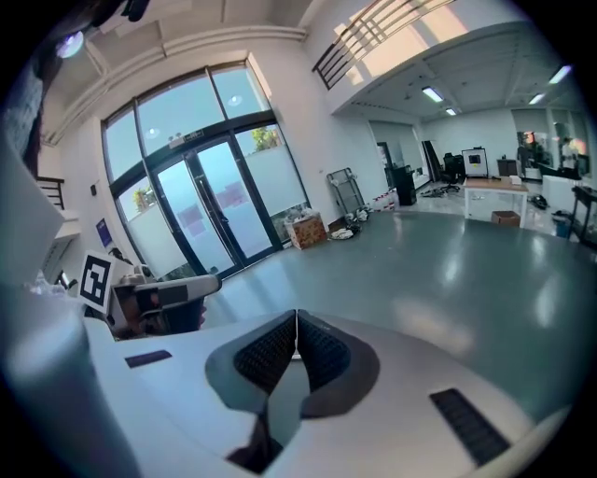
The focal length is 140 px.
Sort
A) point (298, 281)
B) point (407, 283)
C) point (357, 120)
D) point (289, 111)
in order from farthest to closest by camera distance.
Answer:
1. point (357, 120)
2. point (289, 111)
3. point (298, 281)
4. point (407, 283)

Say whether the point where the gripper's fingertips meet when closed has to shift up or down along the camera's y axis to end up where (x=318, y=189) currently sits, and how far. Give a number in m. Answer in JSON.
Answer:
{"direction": "up", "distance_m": 1.053}

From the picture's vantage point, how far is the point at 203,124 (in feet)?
5.800

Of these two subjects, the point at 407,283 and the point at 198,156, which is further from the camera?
the point at 198,156

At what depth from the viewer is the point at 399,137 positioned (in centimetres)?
361.6

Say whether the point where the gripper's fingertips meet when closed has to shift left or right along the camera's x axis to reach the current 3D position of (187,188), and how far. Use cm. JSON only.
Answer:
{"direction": "left", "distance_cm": 186.1}

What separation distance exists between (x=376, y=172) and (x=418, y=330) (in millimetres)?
3560

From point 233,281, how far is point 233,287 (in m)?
0.215

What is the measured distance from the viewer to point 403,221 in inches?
78.07

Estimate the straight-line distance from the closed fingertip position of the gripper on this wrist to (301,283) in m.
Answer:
1.534

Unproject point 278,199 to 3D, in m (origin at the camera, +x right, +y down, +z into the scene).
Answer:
(-0.386, -0.797, 2.621)

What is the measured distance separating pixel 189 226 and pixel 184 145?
1.411 m

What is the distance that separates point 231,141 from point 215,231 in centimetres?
163.6

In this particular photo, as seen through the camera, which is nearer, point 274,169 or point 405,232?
point 405,232

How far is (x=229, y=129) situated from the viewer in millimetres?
1955

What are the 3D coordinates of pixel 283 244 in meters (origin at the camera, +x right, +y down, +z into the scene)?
(-0.309, 0.063, 2.794)

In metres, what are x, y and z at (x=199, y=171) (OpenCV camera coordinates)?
(-1.689, -1.185, 1.965)

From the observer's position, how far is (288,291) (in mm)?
1522

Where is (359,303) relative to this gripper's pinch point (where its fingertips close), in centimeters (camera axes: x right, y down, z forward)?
(49.7, 45.2, 92.3)

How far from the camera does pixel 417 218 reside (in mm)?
1870

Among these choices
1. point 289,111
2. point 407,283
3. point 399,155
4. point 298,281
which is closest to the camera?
point 407,283

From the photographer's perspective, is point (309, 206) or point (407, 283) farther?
point (309, 206)

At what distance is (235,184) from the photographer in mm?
2265

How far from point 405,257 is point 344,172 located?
2109mm

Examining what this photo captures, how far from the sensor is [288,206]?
8.953 feet

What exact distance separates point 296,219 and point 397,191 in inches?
116.78

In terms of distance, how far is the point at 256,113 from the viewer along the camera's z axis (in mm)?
2050
